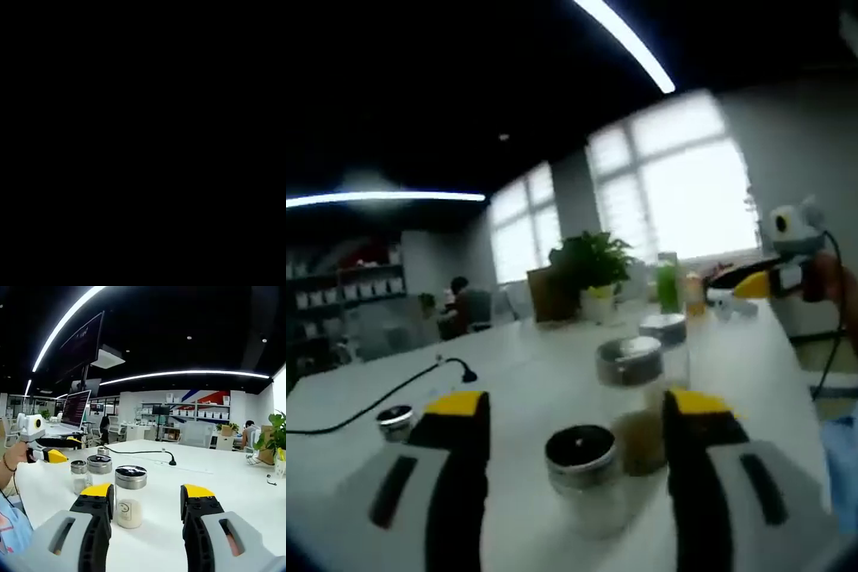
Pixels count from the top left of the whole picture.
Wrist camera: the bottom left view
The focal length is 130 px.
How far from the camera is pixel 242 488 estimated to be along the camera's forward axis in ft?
0.984

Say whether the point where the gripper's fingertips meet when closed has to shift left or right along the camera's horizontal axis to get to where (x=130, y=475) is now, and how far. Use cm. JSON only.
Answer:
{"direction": "left", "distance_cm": 3.6}

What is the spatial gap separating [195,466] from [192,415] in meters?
4.716

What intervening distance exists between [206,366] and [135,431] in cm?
301.5

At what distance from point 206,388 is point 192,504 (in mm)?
5537

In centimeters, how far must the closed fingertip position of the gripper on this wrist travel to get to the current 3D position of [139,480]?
6.3

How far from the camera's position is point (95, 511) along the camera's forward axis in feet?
0.201

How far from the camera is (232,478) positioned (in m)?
0.396

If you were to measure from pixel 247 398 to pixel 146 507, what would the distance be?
5482mm

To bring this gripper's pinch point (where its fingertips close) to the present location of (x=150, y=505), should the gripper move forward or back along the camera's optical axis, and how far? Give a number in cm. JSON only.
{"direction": "forward", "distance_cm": 14.1}

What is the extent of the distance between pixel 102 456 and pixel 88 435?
2.456m

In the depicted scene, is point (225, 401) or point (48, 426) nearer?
point (48, 426)

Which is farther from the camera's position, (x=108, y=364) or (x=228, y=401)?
(x=228, y=401)

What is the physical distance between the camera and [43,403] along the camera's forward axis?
4555 millimetres

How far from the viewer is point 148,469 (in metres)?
0.515

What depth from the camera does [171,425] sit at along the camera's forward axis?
542.0cm

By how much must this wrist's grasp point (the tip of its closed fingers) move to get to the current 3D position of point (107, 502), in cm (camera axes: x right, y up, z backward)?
(-4.2, 0.3, 5.0)

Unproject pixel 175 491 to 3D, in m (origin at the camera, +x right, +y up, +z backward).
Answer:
(0.097, -0.189, -0.339)

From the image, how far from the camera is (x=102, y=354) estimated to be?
2622mm

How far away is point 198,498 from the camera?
7.7 centimetres

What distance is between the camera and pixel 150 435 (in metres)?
4.351

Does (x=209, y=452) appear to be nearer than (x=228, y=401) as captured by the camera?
Yes

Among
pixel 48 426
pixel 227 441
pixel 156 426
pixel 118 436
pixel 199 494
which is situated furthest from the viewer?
pixel 156 426

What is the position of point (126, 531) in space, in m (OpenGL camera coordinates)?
(-0.034, -0.192, -0.176)

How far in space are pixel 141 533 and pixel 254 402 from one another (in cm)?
558.9

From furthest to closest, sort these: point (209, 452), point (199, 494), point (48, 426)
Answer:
1. point (209, 452)
2. point (48, 426)
3. point (199, 494)

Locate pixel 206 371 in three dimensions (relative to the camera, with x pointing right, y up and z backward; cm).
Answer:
(179.3, 164.6, -298.2)
